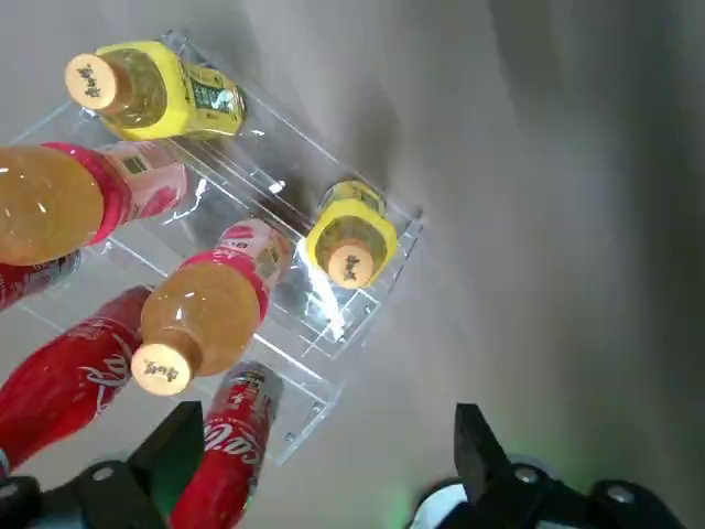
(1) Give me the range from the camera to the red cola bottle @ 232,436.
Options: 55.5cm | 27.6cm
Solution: 27.6cm
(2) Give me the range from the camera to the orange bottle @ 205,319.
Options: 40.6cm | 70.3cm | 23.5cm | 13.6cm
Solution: 23.5cm
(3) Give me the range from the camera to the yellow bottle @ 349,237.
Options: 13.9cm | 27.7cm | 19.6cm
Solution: 27.7cm
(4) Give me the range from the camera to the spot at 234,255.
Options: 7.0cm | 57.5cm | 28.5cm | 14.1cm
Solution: 28.5cm
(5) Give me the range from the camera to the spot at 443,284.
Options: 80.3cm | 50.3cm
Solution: 50.3cm
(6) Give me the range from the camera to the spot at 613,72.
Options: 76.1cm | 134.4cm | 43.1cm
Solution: 43.1cm
